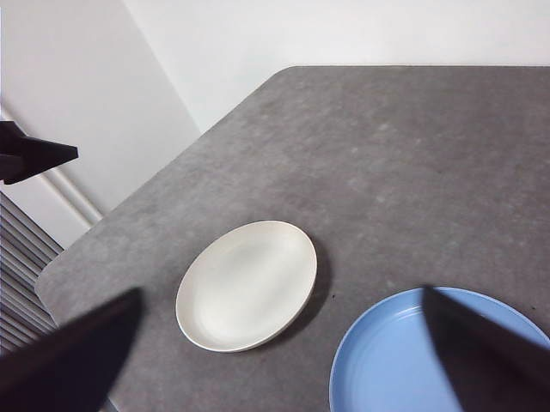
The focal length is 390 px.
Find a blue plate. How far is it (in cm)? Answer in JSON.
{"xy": [404, 361], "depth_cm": 37.9}
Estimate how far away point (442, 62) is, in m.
0.763
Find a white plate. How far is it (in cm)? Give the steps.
Location: (248, 282)
Edge pixels: (186, 336), (308, 237)
Size in pixels = sqrt((308 - 186)^2 + (336 - 237)^2) = 157 px
Actual size ≈ 19.9 cm
Depth = focal length * actual size / size in pixels = 390 * 19.9 / 157 = 49.4 cm
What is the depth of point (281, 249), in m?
0.547
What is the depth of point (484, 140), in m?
0.569
